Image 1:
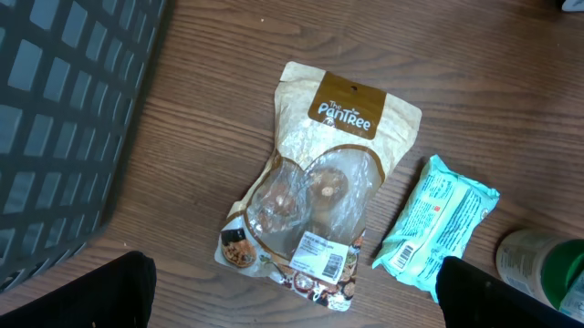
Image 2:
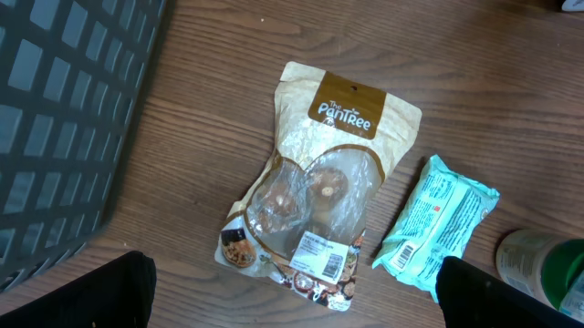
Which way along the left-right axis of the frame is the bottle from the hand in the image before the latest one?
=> right
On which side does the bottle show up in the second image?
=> right
